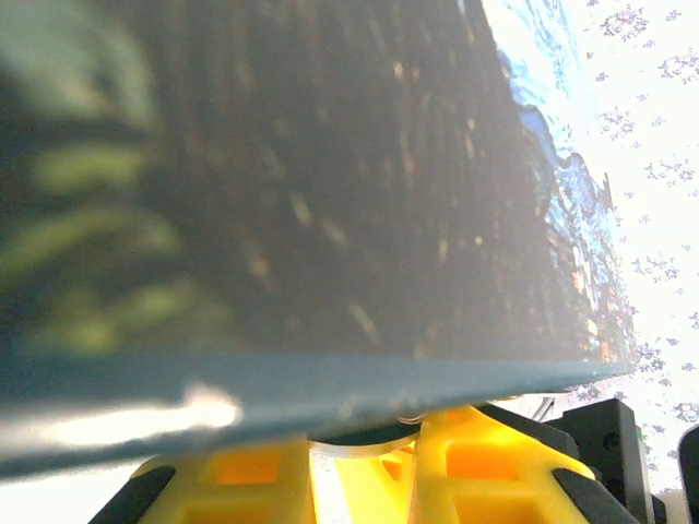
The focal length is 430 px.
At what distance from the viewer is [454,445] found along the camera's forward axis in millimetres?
70

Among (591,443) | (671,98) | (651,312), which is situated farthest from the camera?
(651,312)

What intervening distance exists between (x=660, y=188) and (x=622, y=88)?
0.130 m

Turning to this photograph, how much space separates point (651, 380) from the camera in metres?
0.535

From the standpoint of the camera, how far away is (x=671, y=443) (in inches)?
20.87

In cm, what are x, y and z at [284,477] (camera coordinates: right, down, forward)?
(-1.0, 3.1, 6.2)

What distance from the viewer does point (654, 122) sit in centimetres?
50.5

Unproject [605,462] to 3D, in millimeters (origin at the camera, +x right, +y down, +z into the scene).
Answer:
(85, 68, 144)

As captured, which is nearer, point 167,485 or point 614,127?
point 167,485

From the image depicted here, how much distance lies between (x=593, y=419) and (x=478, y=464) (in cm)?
11.8

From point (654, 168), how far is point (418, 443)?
22.82 inches

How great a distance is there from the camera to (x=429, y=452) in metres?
0.069

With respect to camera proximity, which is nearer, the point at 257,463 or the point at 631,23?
the point at 257,463

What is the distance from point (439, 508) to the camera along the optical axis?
0.185 ft

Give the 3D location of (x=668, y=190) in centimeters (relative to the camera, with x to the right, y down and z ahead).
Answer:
(37.3, -8.6, 50.4)

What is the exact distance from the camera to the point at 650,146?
0.510m

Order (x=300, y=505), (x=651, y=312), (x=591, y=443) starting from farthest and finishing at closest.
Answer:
(x=651, y=312), (x=591, y=443), (x=300, y=505)

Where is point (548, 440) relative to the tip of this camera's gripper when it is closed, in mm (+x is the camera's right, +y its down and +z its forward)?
(60, 22, 42)

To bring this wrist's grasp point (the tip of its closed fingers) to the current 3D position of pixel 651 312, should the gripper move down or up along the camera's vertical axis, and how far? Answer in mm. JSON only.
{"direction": "down", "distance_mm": 27}

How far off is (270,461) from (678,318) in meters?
0.603

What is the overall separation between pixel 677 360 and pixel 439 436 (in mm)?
592

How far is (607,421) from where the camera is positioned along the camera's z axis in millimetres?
152

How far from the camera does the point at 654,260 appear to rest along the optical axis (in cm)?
52.0

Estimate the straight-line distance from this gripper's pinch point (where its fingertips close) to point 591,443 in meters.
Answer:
0.107

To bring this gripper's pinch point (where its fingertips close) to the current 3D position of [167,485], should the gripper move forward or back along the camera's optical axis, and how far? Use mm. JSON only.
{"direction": "back", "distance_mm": 35}

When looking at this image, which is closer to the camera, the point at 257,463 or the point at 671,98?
the point at 257,463
